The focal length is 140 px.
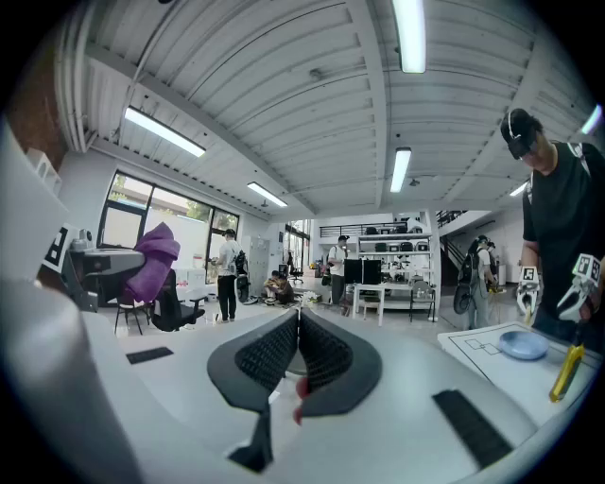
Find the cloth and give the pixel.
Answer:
(155, 261)

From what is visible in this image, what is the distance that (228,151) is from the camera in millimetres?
2040

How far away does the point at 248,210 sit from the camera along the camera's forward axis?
4.40 meters

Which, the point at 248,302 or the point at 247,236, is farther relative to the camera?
the point at 247,236

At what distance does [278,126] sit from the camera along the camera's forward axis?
1613mm

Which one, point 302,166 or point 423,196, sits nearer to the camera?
point 302,166

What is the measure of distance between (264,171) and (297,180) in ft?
2.76

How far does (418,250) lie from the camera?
2908 mm

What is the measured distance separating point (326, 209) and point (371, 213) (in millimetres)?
1393

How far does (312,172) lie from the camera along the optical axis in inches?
105.46

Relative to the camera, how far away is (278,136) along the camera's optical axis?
1800 mm

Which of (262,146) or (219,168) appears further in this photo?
(219,168)

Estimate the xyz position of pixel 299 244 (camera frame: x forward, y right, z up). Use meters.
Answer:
(5.661, -0.116, -0.200)

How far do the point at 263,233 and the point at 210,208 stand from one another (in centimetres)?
201.2

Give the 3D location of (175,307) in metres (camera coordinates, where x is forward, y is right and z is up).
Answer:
(1.063, -1.261, -0.682)

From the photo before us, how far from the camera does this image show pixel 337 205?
4231mm

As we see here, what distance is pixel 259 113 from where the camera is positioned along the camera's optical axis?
1.40 m

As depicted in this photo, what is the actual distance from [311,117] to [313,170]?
45.58 inches
